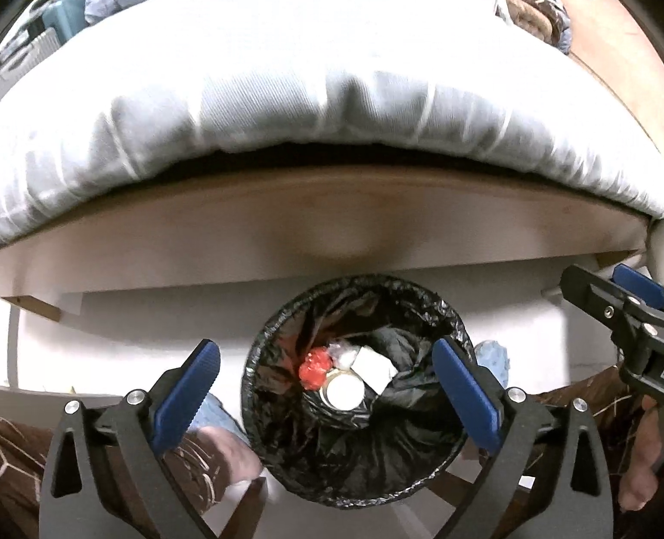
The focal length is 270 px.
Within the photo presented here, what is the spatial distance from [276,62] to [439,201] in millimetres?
155

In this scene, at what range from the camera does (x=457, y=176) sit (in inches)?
6.53

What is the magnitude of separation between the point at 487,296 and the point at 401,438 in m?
0.426

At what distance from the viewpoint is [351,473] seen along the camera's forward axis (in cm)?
26.7

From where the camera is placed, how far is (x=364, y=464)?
28.9cm

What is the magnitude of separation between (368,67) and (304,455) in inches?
14.76

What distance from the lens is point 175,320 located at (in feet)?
1.637

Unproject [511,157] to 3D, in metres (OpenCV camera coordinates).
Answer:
(0.107, -0.066, 0.120)

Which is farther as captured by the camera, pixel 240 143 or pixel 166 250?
pixel 166 250

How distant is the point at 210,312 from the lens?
51.5 cm

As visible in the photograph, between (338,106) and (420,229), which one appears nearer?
(338,106)

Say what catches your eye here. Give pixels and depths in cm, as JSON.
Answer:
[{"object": "pale floor", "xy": [133, 327], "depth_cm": 48.0}, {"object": "white crumpled paper", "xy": [373, 368], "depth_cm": 43.6}, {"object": "crumpled red wrapper", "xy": [313, 368], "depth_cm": 44.0}, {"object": "black plastic bag", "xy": [370, 452], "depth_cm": 31.9}, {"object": "trash bin", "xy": [280, 461], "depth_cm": 23.0}, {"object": "round can", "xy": [341, 392], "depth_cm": 42.6}]

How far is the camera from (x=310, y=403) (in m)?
0.423

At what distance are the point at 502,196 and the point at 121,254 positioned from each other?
0.347 m

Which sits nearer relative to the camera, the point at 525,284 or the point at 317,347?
the point at 317,347

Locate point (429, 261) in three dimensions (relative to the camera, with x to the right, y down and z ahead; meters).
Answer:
(0.118, -0.009, 0.304)

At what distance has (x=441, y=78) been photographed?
86 mm

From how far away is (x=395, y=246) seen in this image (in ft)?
0.839
